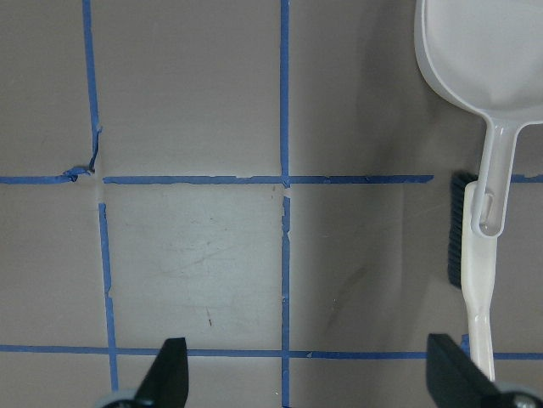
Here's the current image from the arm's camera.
Which way is the handle located at (502,132), left or right of the gripper jaws?
right
How far forward must the end effector still travel before its fingertips draw even with the handle located at (502,132) in centimeters?
26.8
How far vertically does the handle located at (502,132) sit from the gripper's forward line, in the gripper's own frame in centimeters?
up by 10.5
